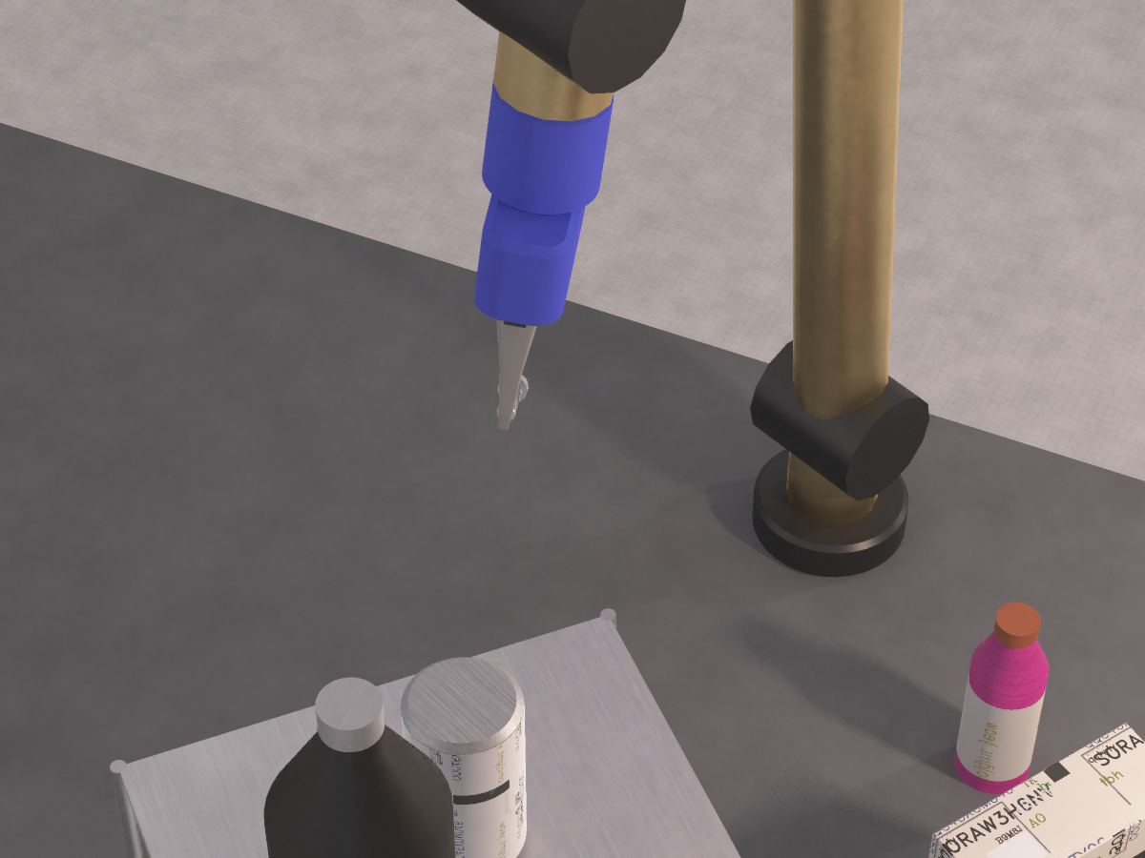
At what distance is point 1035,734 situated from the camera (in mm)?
1910

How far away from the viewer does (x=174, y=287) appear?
7.555ft

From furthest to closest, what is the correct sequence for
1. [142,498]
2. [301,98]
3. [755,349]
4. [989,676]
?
[301,98] → [755,349] → [142,498] → [989,676]

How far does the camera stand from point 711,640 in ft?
6.673

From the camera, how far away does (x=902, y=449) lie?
2.023 metres

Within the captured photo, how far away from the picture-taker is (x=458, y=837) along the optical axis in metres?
1.491

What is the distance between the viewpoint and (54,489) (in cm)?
214.0

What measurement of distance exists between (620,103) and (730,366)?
5.244ft

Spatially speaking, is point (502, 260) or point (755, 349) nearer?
point (502, 260)

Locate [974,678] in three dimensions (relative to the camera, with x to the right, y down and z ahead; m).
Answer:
(0.275, 0.171, 1.870)

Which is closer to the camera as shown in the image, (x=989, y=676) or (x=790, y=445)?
(x=989, y=676)

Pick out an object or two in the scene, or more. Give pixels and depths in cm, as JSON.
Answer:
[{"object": "can", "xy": [473, 749], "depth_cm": 143.8}]

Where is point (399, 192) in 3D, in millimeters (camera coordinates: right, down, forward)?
(-231, -317, 3652)

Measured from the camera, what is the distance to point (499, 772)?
146.0 cm

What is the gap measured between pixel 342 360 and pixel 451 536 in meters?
0.216

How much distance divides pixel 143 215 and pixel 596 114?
908 mm

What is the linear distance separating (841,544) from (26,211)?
2.609 ft

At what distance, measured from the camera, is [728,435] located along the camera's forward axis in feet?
7.161
